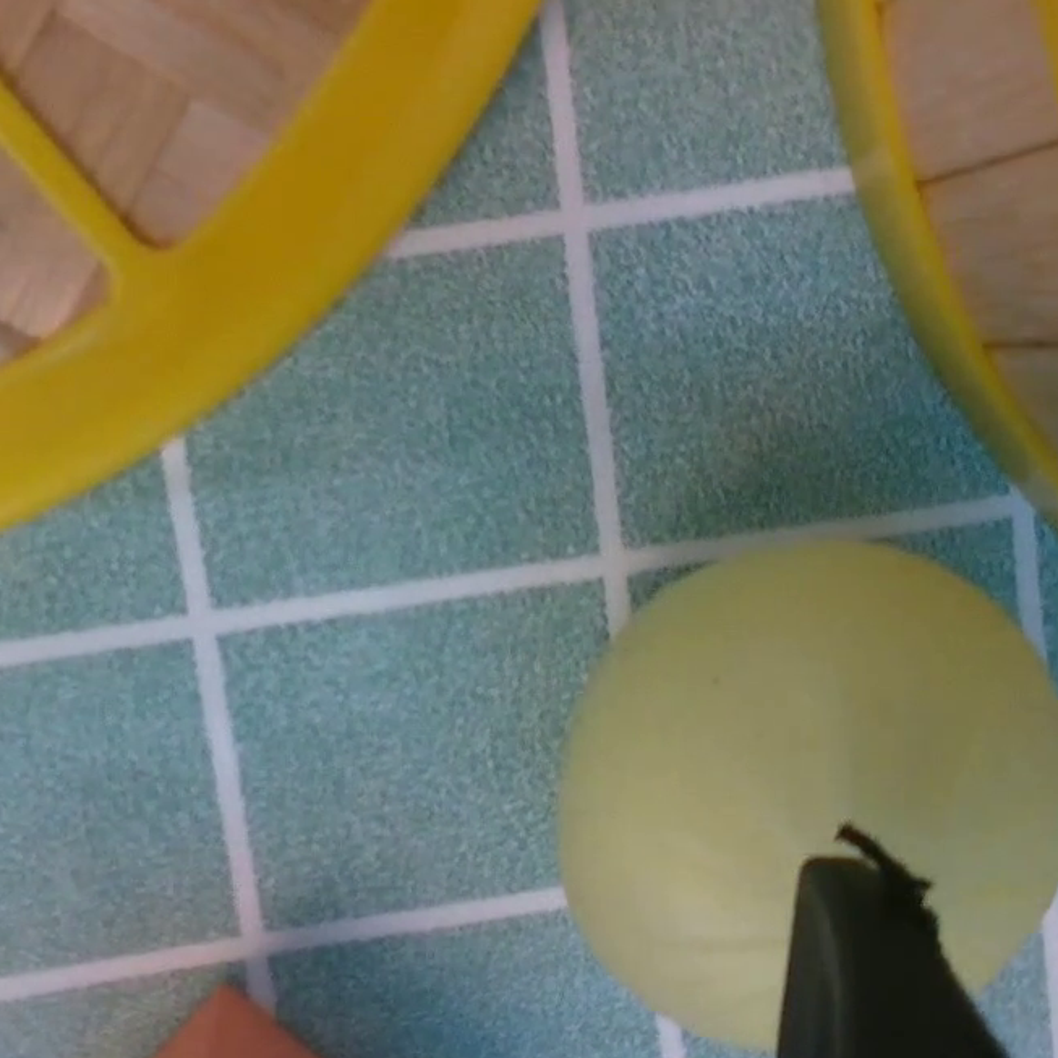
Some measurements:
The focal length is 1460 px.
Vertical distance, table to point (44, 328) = 0.7 inches
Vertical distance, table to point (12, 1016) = 0.0 inches
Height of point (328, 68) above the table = 0.7 inches
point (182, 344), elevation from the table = 0.7 inches
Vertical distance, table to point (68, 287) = 0.8 inches
